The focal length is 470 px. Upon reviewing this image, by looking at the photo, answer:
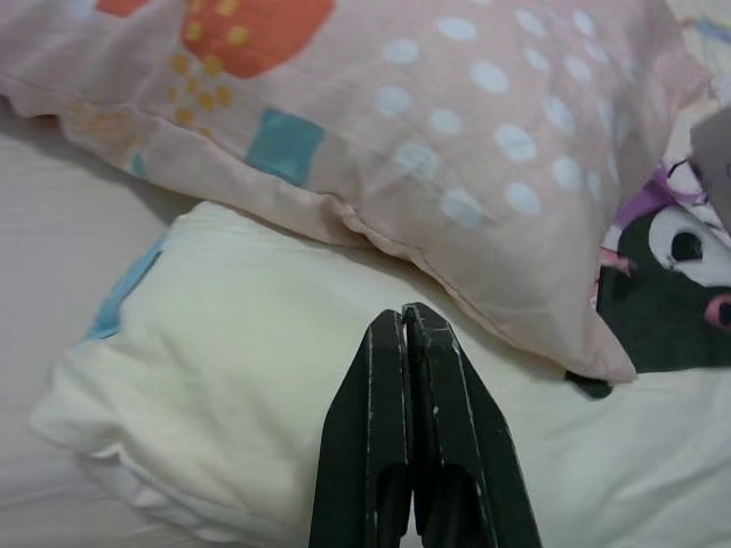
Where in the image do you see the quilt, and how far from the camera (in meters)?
(264, 389), 0.161 meters

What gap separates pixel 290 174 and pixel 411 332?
128 millimetres

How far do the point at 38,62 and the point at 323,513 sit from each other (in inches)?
13.00

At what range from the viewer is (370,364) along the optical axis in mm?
82

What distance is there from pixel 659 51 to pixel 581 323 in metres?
0.232

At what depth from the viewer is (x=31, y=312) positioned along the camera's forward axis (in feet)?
0.848

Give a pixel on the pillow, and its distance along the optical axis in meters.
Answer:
[457, 136], 0.174 meters

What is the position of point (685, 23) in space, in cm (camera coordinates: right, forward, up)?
(39.1, 57.8, 30.6)

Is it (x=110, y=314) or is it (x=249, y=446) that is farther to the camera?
(x=110, y=314)

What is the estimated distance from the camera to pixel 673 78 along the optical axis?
312 mm

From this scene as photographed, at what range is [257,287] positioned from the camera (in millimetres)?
187

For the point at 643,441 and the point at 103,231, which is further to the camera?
the point at 103,231

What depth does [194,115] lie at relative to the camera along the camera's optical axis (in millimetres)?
227

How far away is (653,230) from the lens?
0.920ft

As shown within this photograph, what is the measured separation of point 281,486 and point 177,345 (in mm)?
60

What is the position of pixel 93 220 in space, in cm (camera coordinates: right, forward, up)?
(-18.0, 30.5, 3.3)

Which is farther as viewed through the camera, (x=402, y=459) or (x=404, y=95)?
(x=404, y=95)

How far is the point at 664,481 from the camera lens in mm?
185

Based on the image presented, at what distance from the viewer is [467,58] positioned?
181 millimetres
